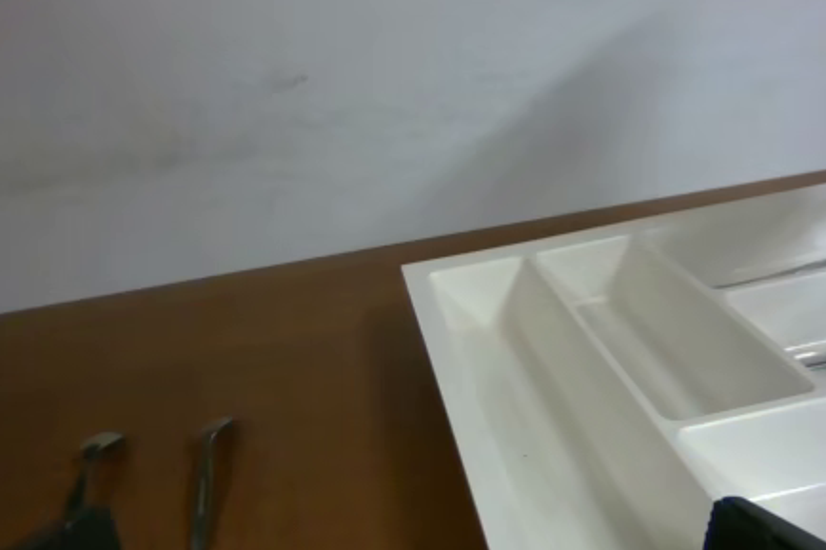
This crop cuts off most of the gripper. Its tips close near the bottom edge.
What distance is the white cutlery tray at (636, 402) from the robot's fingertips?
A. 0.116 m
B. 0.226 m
B.
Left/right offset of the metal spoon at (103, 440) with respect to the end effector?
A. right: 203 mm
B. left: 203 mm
B.
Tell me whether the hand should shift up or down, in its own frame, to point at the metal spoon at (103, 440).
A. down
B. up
A.
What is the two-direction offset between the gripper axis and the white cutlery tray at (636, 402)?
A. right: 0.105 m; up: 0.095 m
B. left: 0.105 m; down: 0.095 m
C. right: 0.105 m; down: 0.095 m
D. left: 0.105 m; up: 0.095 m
C.
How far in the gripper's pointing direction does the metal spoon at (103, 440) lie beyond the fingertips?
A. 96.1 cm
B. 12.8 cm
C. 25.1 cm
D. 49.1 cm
C.
